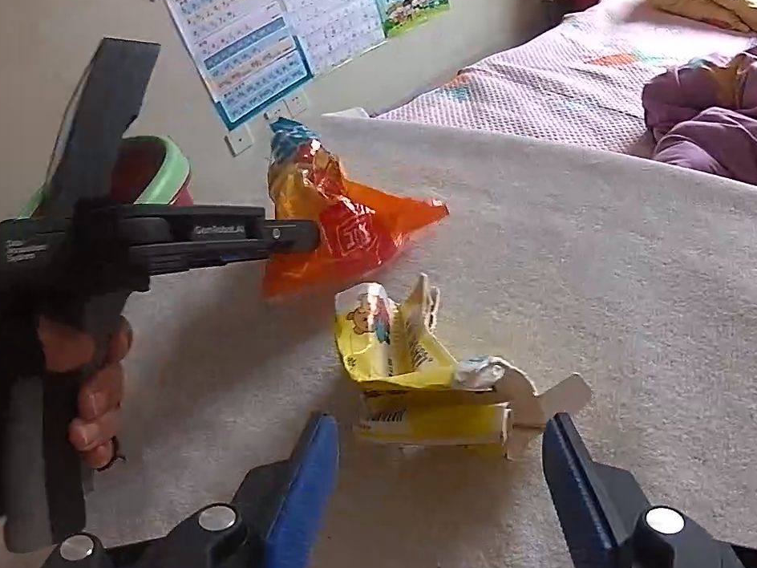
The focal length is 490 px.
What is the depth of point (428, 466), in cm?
21.3
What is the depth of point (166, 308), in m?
0.329
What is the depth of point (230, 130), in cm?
158.6
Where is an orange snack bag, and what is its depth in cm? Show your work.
Position in the image: (367, 225)
Edge pixels: (274, 207), (447, 215)
Size in the image = sqrt((447 - 274)^2 + (215 - 207)^2) = 173 px
Real size ≈ 10.6 cm
Depth = focal length * real size / size in the image = 490 * 10.6 / 173 = 30.0 cm
